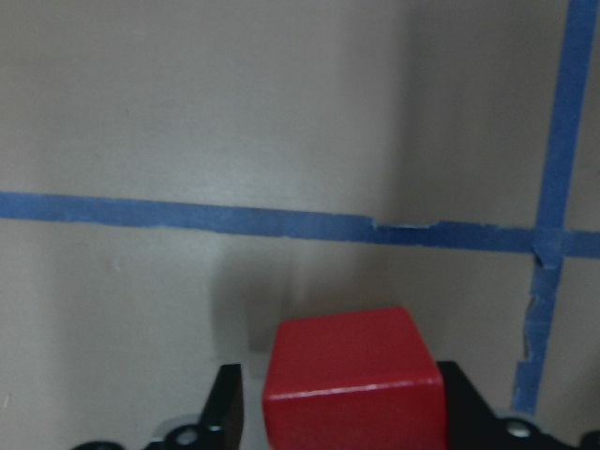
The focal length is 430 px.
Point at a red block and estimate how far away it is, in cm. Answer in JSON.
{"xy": [352, 383], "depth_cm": 11.4}
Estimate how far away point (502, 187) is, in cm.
15.1
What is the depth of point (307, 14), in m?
0.141
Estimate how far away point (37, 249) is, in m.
0.160
